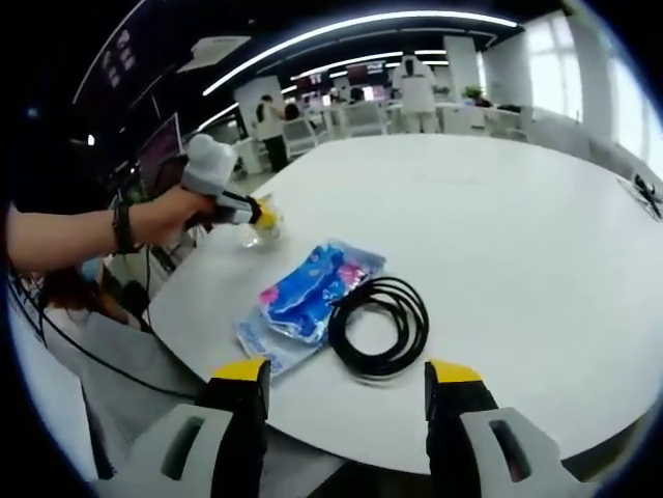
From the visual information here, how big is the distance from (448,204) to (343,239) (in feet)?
0.747

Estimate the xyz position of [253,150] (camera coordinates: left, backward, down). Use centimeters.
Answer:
(153.7, -329.9, -187.0)

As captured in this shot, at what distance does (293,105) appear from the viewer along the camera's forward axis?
2.197m

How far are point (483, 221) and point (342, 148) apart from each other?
77.2 centimetres

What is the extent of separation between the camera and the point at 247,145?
325.2cm

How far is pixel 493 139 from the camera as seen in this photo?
73.8cm

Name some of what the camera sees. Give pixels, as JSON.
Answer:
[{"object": "cable coil", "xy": [378, 327]}]

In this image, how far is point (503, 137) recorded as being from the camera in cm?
206.6

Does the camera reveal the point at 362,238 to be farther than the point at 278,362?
Yes

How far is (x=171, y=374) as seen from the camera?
0.809 ft

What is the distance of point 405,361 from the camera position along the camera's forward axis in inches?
7.73

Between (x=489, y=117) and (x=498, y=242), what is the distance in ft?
10.996

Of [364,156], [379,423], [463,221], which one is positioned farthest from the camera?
[364,156]

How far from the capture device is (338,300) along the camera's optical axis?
0.886 feet

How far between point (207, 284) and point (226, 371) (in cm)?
37.4

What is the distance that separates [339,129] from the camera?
3.079 meters

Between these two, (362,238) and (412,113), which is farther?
(412,113)

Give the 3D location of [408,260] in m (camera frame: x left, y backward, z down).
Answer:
(-0.100, -0.315, 0.005)
